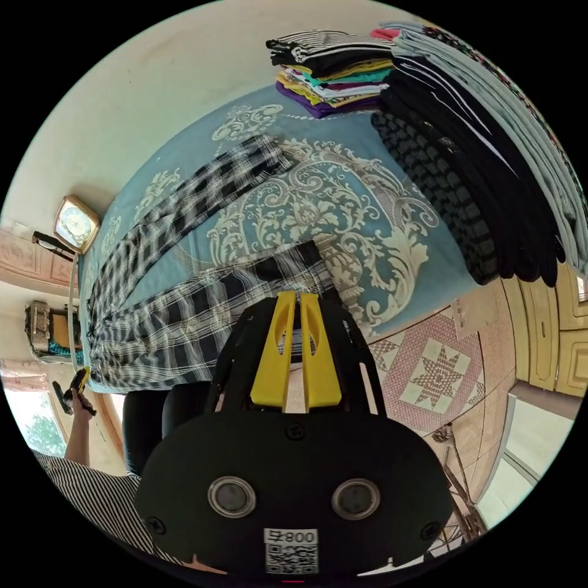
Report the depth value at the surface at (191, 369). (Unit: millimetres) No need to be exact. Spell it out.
two hundred twenty-six millimetres
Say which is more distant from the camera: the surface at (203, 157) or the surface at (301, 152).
the surface at (203, 157)
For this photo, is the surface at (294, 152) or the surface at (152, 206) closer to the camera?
the surface at (294, 152)
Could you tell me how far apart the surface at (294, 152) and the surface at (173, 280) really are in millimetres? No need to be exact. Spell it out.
three hundred twenty-seven millimetres
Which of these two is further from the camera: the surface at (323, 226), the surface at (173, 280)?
the surface at (173, 280)
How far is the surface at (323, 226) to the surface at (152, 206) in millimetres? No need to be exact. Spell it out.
four hundred eighty millimetres
